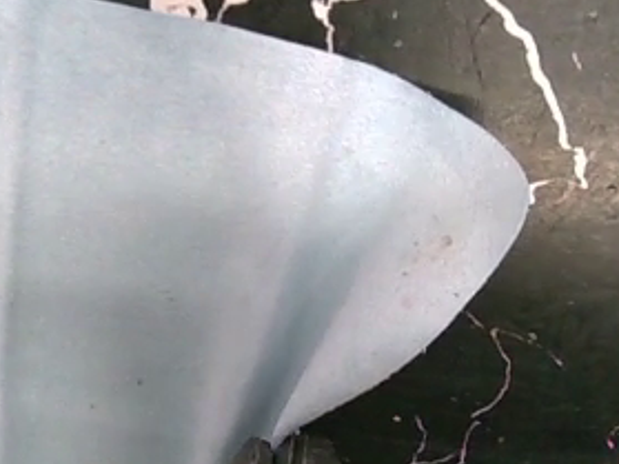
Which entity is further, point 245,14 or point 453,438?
point 453,438

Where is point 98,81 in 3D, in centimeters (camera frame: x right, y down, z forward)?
(-3.3, -2.3, 14.1)

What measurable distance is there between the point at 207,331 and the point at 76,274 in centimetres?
2.4

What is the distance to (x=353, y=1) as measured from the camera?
0.136 meters

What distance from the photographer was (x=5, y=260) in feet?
0.495

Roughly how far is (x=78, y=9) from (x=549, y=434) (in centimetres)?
10.8

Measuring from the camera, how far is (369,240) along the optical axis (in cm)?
14.5

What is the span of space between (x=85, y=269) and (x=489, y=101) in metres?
0.073

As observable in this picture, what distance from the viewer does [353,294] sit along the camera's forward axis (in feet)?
0.485

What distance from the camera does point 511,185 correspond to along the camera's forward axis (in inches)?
5.58

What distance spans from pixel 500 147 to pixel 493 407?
48 millimetres

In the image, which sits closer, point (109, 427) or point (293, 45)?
point (293, 45)

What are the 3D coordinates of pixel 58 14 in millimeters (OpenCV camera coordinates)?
(-38, -32, 138)

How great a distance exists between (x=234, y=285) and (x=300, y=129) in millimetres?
29

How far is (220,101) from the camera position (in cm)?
14.1

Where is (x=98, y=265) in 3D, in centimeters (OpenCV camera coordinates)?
(-3.6, 0.6, 15.1)

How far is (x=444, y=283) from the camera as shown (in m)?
0.147

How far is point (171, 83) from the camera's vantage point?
0.461 ft

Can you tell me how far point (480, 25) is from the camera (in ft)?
0.447

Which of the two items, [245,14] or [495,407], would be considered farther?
[495,407]

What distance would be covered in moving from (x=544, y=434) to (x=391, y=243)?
49 millimetres
